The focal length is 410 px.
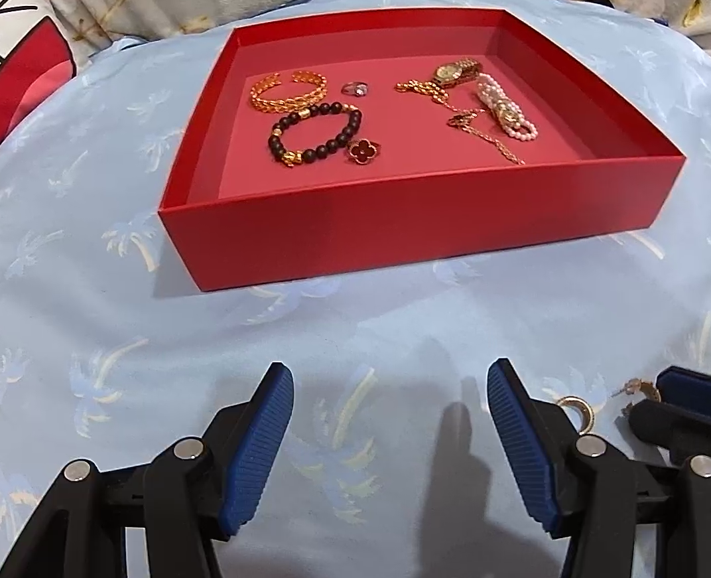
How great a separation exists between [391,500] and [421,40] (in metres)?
0.342

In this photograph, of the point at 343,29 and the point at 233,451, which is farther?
the point at 343,29

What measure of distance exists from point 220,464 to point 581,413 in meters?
0.123

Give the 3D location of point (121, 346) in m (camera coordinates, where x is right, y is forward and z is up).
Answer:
(-0.105, 0.159, -0.027)

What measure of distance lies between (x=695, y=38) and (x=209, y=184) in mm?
701

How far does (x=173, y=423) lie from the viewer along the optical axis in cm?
13.7

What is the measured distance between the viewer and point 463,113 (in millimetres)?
256

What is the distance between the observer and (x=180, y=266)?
18.7 cm

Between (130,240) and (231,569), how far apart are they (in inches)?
6.79

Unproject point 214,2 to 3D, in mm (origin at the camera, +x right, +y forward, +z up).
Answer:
(-192, 410, 363)

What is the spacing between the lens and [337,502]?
120 millimetres

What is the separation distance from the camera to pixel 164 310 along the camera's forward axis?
17.0 centimetres

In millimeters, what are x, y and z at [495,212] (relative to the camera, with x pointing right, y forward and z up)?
(58, 159, 31)

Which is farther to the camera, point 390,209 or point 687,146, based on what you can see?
point 687,146

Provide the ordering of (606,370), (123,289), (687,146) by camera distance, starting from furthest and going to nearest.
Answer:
(687,146) → (123,289) → (606,370)

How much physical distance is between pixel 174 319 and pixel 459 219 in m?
0.130

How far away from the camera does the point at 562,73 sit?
0.230 meters

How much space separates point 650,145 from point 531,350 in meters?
0.136

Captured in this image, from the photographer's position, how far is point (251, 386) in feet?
0.480

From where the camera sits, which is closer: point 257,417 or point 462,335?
point 257,417

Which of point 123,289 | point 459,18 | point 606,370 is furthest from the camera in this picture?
point 459,18

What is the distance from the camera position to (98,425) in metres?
0.136

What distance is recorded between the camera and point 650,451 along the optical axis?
0.375 ft
